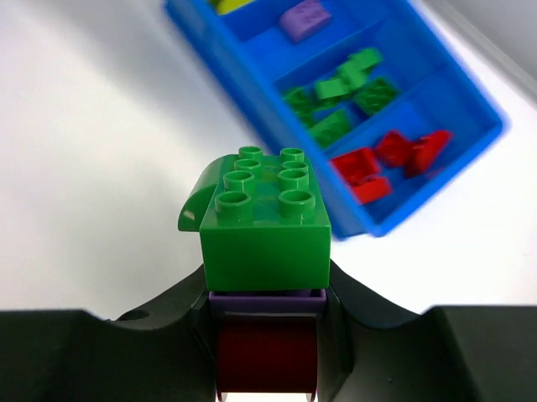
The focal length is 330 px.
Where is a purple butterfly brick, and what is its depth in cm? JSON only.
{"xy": [308, 17], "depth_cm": 37.7}
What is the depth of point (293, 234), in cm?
8.1
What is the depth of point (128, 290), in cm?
30.4
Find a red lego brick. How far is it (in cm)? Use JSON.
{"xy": [394, 150], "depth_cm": 36.5}
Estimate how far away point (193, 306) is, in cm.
8.0
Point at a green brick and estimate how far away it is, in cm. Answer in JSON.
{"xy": [265, 230], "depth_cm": 8.0}
